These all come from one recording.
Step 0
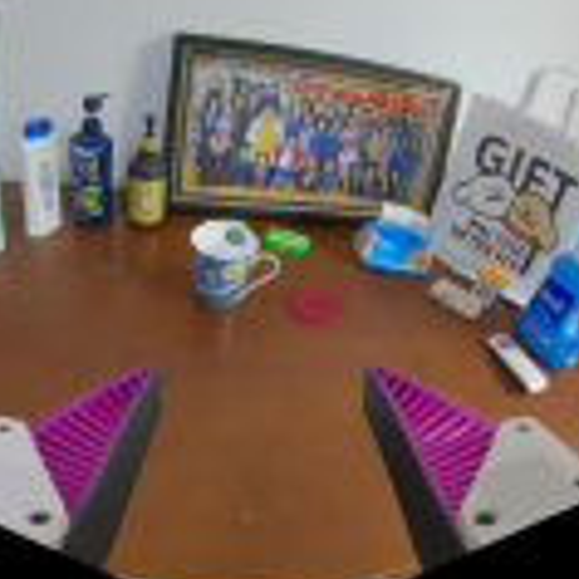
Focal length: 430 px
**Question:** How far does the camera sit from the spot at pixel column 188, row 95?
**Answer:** 71 cm

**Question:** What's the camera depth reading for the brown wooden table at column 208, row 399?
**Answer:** 50 cm

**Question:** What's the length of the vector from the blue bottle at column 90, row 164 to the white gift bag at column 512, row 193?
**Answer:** 75 cm

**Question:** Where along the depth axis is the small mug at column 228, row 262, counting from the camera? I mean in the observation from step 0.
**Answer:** 56 cm

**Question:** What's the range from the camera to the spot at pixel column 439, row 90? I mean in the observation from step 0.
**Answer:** 80 cm

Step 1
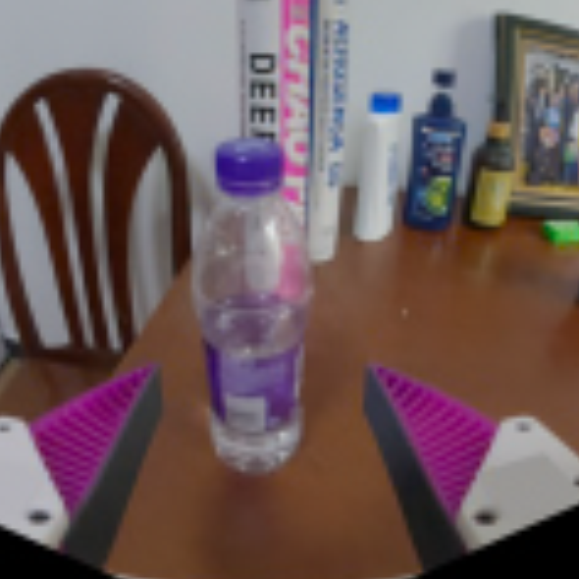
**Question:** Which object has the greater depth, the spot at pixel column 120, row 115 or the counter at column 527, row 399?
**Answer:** the spot at pixel column 120, row 115

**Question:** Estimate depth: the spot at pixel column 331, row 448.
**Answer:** 32 cm

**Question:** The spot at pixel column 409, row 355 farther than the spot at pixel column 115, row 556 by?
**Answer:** 18 cm

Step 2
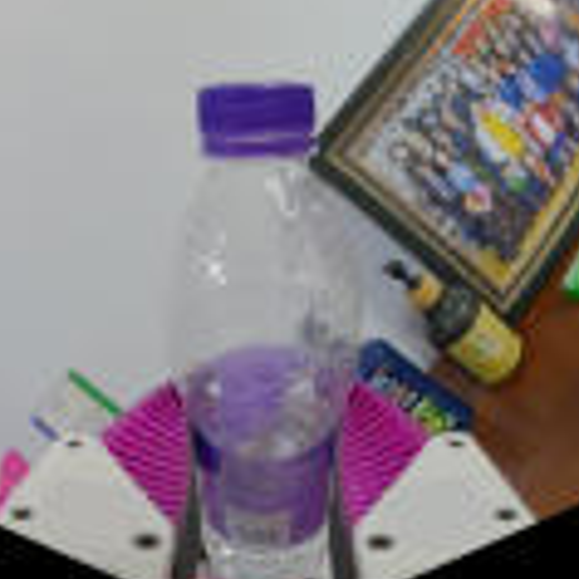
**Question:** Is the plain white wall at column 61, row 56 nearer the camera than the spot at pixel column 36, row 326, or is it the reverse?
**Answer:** the plain white wall at column 61, row 56

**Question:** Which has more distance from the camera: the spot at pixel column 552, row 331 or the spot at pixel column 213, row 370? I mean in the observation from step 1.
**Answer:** the spot at pixel column 552, row 331

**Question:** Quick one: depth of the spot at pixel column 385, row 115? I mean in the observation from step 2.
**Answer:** 48 cm

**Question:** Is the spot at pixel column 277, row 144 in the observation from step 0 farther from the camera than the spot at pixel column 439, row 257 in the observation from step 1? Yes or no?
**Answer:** yes

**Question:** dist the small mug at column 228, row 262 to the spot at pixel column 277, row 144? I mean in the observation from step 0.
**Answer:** 35 cm

